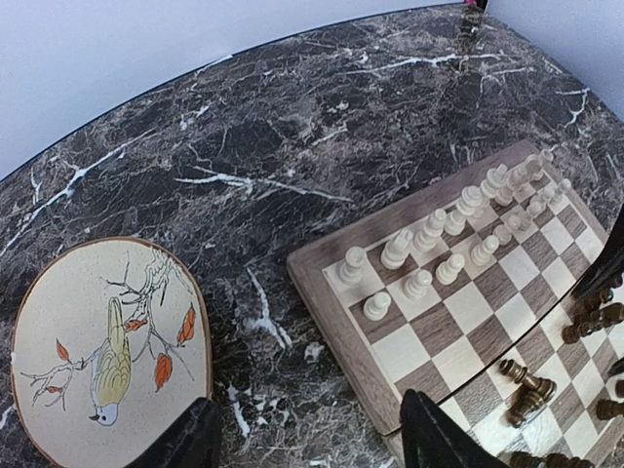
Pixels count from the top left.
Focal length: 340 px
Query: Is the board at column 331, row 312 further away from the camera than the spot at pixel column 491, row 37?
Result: no
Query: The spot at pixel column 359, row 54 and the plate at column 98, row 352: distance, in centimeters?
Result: 44.9 cm
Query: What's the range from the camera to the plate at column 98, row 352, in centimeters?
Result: 22.2 cm
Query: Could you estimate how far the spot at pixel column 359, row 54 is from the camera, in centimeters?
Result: 40.0 cm
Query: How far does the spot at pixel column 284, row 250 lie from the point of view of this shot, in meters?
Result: 0.271 m
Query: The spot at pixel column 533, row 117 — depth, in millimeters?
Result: 348 mm
